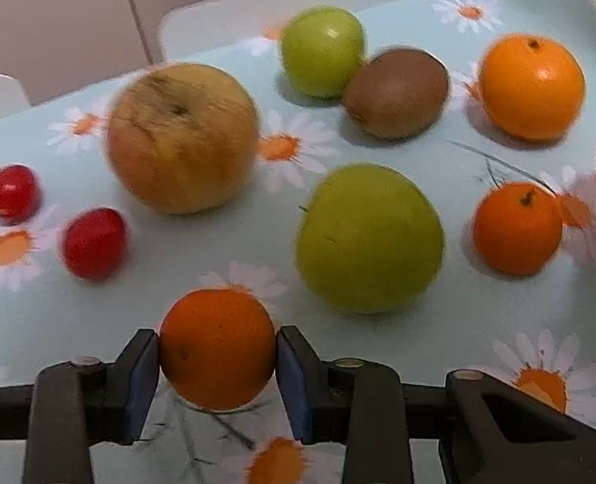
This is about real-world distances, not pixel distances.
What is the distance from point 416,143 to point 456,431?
8.48 inches

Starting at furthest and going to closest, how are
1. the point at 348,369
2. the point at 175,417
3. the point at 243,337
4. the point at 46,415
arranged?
the point at 175,417 → the point at 243,337 → the point at 348,369 → the point at 46,415

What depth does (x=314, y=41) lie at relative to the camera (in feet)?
0.95

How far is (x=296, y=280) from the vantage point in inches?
9.16

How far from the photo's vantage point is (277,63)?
13.94 inches

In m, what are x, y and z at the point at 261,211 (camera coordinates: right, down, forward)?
(-0.017, -0.015, 0.263)

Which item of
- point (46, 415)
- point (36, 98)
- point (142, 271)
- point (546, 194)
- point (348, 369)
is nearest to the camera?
point (46, 415)

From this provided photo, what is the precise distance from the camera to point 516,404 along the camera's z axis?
0.294 ft

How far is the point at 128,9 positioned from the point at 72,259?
1109mm

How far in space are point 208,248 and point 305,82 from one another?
11.7 cm

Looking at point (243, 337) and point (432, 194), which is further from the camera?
point (432, 194)

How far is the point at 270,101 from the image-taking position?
32.5 cm

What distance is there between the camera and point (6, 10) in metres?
1.03

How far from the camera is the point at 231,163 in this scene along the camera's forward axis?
9.26 inches

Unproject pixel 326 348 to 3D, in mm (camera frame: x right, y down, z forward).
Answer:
(12, 41, 209)

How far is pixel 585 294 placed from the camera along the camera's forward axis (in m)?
0.21

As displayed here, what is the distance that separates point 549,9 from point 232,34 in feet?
0.77

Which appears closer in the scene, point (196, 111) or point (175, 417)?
point (175, 417)

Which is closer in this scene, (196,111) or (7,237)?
(196,111)

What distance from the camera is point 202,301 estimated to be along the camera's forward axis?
0.15 meters

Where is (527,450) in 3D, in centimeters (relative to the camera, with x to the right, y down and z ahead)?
(3.5, 3.1, 7.2)

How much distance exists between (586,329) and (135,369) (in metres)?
0.18

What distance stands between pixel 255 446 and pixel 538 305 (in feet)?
0.41
